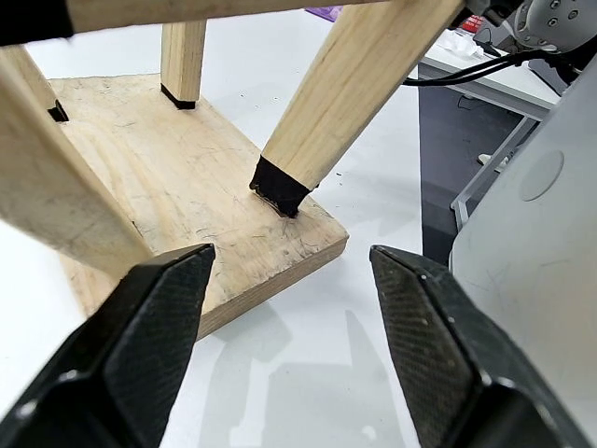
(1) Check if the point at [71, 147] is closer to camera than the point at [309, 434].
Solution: yes
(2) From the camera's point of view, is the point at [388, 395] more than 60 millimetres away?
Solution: yes
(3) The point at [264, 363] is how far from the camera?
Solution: 138 millimetres
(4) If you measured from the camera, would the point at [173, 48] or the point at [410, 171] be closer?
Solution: the point at [173, 48]
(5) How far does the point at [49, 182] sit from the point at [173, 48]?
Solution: 205 millimetres
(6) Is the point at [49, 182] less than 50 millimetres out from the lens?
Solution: no
